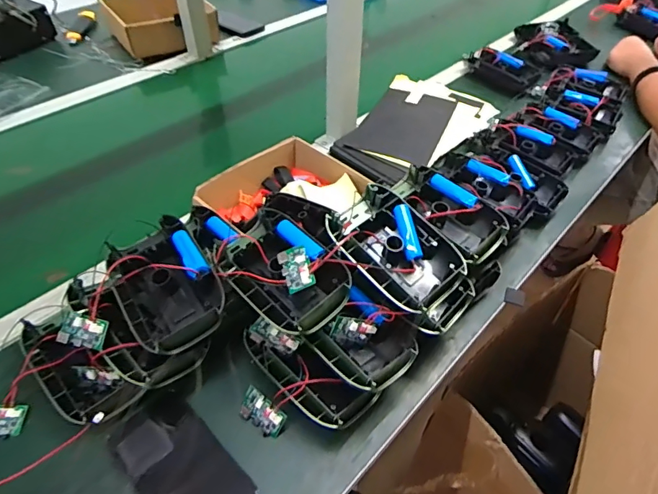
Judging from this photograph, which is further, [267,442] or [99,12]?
[99,12]

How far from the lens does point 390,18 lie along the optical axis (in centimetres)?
156.5

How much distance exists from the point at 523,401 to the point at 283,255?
3.089ft

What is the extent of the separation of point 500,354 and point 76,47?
124.4 centimetres

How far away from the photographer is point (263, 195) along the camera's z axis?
27.22 inches

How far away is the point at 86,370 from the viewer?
20.40 inches

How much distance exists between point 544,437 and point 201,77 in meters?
1.221

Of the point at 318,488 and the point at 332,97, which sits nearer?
the point at 318,488

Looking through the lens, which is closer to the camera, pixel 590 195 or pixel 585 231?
pixel 590 195

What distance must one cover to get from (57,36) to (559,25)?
3.986 ft

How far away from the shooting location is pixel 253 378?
53.0 cm

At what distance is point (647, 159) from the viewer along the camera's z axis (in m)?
1.103

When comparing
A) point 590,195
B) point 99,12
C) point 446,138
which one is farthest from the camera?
point 99,12

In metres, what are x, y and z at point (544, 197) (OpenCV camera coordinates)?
(0.352, -0.081, 0.732)

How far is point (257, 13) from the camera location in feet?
4.605

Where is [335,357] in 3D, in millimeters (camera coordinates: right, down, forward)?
(7, 115, 487)

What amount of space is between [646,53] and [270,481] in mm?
1163

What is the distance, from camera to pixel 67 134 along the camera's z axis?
959mm

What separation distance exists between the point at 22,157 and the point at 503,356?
1.122 meters

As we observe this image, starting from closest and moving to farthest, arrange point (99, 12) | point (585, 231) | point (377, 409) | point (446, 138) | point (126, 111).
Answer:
point (377, 409), point (446, 138), point (126, 111), point (99, 12), point (585, 231)

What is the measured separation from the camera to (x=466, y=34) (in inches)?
74.53

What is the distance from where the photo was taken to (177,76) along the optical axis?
1075 mm

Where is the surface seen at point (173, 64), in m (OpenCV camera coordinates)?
(-0.339, -0.403, 1.056)
